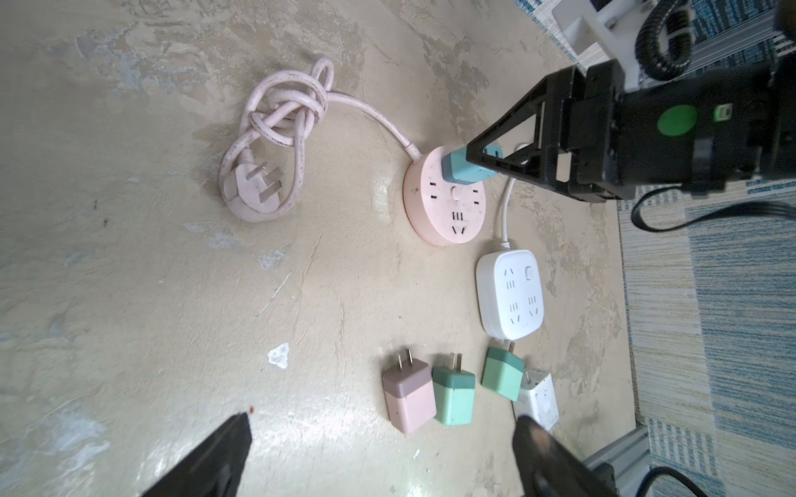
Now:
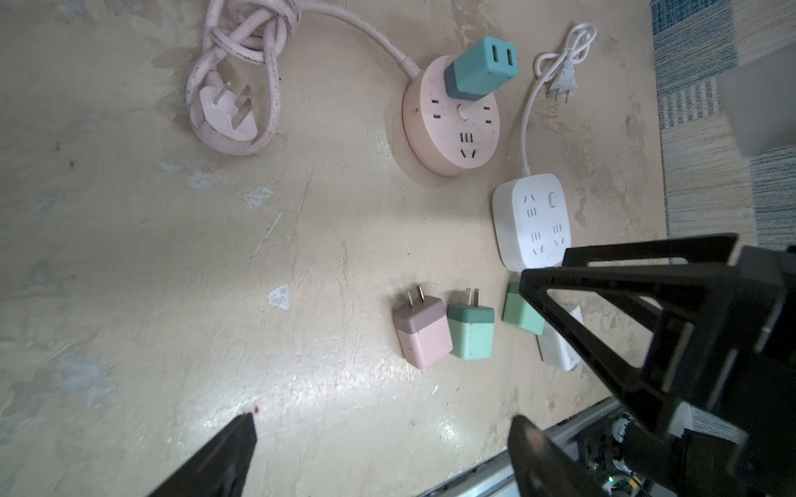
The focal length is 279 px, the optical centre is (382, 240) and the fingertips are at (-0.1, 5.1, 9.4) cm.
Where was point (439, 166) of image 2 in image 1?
[432, 238]
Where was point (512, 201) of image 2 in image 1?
[494, 274]
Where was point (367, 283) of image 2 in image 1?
[360, 344]
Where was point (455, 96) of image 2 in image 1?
[450, 181]
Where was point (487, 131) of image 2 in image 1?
[475, 210]
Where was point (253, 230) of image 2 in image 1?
[261, 289]
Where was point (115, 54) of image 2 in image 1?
[162, 126]
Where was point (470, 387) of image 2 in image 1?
[449, 452]
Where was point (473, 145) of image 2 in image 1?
[463, 222]
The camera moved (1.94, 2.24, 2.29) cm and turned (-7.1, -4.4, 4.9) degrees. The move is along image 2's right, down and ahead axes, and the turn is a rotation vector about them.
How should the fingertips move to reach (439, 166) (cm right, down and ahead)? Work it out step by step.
In image 1: (432, 238)
Lens distortion: small, but non-square pixels can throw off triangulation
Depth by eye ≈ 26.4 cm
Right of the camera ≈ 5.4 cm
Down from the camera ≈ -6.6 cm
From the fingertips = (right, down, depth) - fingertips = (5.4, -6.6, 26.4) - (-0.1, 5.1, 9.4) = (5.5, -11.7, 17.0) cm
Is that point where the fingertips would close? no
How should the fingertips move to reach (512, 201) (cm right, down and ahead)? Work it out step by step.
In image 1: (494, 274)
Lens distortion: small, but non-square pixels can throw off triangulation
Depth by eye ≈ 29.0 cm
Right of the camera ≈ 13.6 cm
Down from the camera ≈ -3.8 cm
From the fingertips = (right, down, depth) - fingertips = (13.6, -3.8, 29.0) - (-0.1, 5.1, 9.4) = (13.7, -8.9, 19.6) cm
Is that point where the fingertips would close? no
